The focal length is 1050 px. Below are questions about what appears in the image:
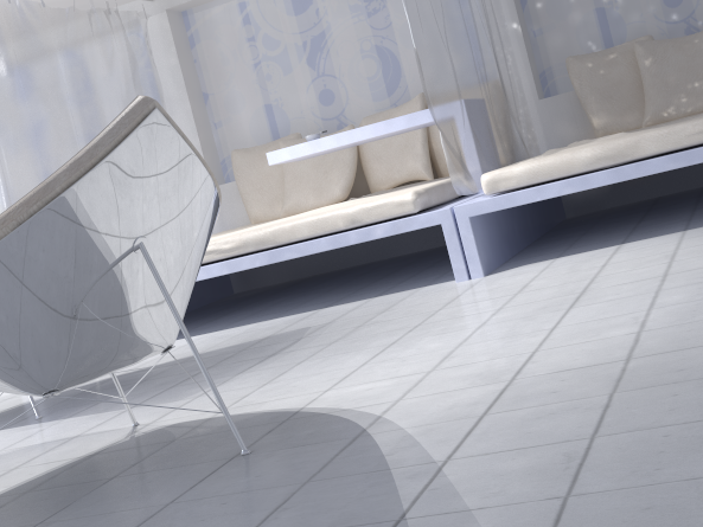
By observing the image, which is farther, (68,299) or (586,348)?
(586,348)

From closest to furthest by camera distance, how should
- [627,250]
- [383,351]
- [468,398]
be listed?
[468,398] → [383,351] → [627,250]

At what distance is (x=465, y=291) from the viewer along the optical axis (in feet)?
12.6

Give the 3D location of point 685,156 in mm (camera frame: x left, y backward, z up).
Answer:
(-1235, -3813, 393)

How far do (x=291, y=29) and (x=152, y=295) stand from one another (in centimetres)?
461

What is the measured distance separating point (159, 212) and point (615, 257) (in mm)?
1987

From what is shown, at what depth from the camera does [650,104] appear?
5.52 m

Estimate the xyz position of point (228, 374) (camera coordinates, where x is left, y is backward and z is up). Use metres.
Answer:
(0.38, -3.34, -0.35)

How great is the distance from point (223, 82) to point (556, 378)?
5154mm

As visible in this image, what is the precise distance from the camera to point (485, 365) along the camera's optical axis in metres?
2.42

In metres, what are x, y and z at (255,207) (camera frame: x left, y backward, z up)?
(0.59, -6.55, 0.35)

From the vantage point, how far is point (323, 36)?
260 inches

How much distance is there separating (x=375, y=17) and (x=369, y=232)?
257 cm

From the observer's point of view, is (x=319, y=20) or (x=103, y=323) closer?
(x=103, y=323)

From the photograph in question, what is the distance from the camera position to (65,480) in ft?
7.83

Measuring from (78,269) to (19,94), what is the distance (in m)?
3.50

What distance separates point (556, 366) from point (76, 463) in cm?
116

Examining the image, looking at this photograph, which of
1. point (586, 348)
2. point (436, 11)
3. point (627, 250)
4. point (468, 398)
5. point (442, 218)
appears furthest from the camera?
point (436, 11)

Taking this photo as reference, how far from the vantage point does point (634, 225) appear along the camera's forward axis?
15.2ft

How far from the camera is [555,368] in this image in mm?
2188

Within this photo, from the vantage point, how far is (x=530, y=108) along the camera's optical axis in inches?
236

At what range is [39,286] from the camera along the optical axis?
2.10 meters

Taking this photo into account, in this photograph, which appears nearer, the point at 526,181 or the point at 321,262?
the point at 526,181
